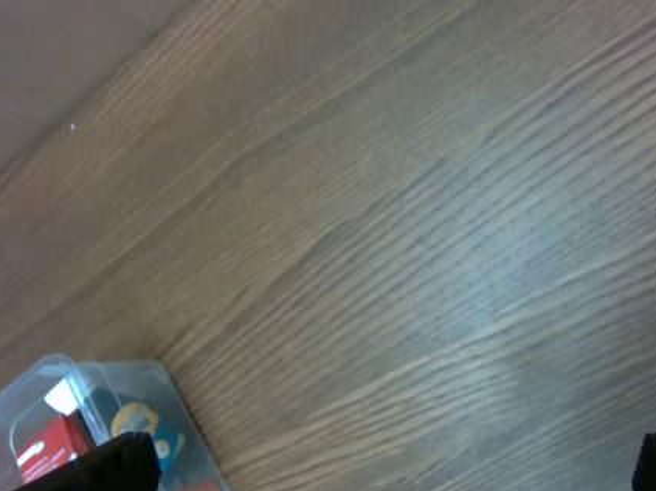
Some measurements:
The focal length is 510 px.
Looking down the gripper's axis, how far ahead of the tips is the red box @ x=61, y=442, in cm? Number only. 22.6
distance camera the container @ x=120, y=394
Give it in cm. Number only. 39.4
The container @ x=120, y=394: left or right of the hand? left
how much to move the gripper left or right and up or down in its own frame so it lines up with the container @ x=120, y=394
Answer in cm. 21.4 left; 17.7 down
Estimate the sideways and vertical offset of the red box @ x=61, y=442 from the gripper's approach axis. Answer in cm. 25.7 left; 20.8 down
